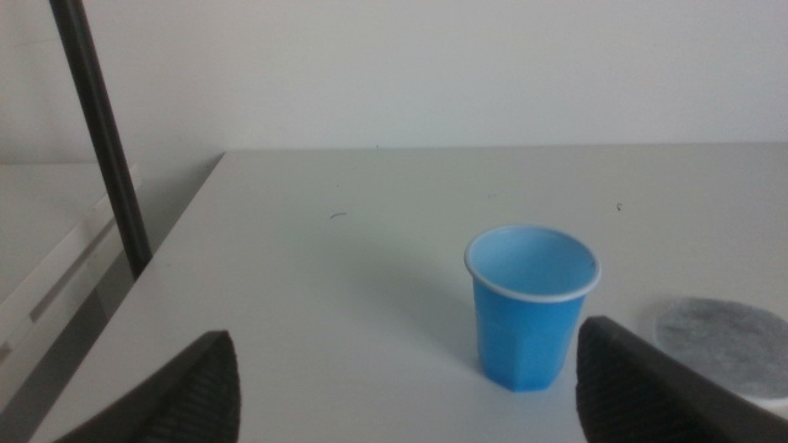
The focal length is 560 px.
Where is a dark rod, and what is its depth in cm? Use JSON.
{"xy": [124, 209], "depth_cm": 46.2}
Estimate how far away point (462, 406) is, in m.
0.325
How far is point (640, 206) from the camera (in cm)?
53.2
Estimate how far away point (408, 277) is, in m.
0.440
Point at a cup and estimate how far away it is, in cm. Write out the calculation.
Location: (534, 270)
Edge pixels: (485, 374), (548, 228)
Span in the image = sqrt((548 - 485)^2 + (374 - 228)^2) = 159 px
True span: about 9.7 cm
Distance = focal length * true span / span in the image = 560 * 9.7 / 159 = 34.2 cm
